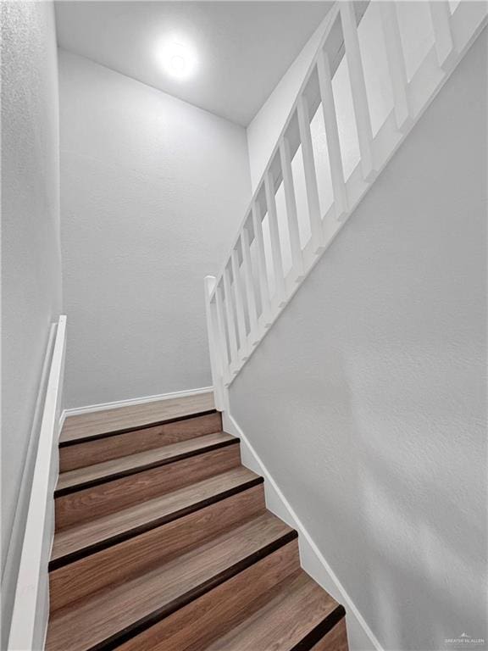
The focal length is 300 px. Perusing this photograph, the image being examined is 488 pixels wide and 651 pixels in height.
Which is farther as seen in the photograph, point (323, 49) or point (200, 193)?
point (200, 193)

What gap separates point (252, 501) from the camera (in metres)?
1.61

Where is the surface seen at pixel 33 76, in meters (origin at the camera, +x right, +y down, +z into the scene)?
(-0.81, -0.95, 1.16)

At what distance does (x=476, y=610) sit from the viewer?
907mm

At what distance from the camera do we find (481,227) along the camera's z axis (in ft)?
2.69

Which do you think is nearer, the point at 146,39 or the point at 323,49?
the point at 323,49

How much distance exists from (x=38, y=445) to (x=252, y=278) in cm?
121

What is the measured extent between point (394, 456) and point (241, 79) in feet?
11.9

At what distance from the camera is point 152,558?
1.28 m

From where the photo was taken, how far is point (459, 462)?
914 mm

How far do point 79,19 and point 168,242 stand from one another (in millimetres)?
1865

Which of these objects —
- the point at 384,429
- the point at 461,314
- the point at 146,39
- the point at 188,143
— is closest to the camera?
the point at 461,314

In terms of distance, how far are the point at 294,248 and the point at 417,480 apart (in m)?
1.01

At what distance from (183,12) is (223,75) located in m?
0.65

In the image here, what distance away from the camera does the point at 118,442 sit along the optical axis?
1.70 meters

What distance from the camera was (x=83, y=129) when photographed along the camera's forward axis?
2723 millimetres

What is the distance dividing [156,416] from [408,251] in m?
1.73

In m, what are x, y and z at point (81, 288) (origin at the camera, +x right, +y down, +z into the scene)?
(-1.35, -0.31, 2.53)

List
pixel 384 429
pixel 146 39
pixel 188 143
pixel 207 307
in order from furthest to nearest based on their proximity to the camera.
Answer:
pixel 188 143
pixel 146 39
pixel 207 307
pixel 384 429

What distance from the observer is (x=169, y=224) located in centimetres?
302

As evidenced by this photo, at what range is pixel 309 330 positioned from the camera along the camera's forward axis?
4.48 ft

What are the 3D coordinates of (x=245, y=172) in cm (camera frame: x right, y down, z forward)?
(2, -184, 367)

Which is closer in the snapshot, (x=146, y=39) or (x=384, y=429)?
(x=384, y=429)
